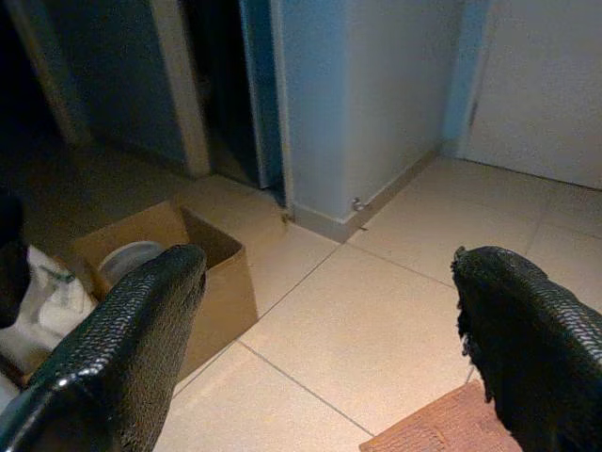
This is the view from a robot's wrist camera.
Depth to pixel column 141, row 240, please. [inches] 42.7 in
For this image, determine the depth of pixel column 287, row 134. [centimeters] 125.4 cm
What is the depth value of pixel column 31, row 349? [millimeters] 746 mm
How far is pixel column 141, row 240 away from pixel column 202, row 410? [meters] 0.494 m
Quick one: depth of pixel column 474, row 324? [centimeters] 9.0 cm
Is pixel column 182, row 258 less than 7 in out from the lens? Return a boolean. True
